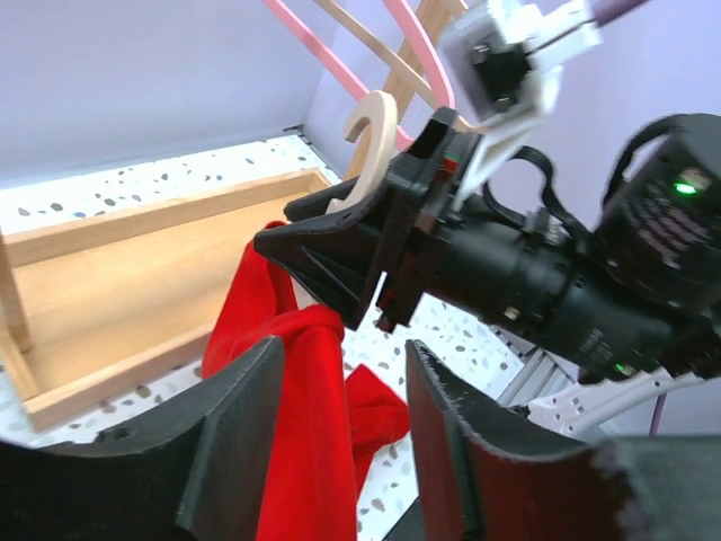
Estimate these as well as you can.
Operator: Which of the surface at (27,80) or the surface at (90,200) is the shorter distance from the camera?
Robot: surface at (27,80)
Operator: Which of the surface at (648,36) or the surface at (256,478) is the shorter distance from the camera?
Robot: surface at (256,478)
Operator: Which of the surface at (112,475) or the surface at (177,79) is the shorter distance from the camera?
Robot: surface at (112,475)
